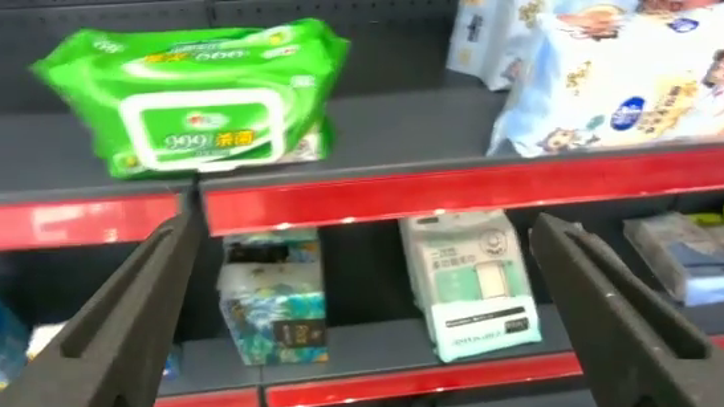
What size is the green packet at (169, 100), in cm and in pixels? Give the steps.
Real span ≈ 19.0 cm
Edge pixels: (71, 105), (328, 93)
Span in the image = √((328 - 71)² + (105 - 93)²) = 257 px
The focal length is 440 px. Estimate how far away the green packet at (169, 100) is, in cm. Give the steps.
Distance = focal length · real span / span in the image = 440 · 19.0 / 257 = 32.5 cm
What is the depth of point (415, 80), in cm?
49.4
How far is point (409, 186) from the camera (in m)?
0.388
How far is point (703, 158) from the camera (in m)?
0.400
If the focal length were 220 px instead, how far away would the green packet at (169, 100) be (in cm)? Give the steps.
Distance = focal length · real span / span in the image = 220 · 19.0 / 257 = 16.3 cm
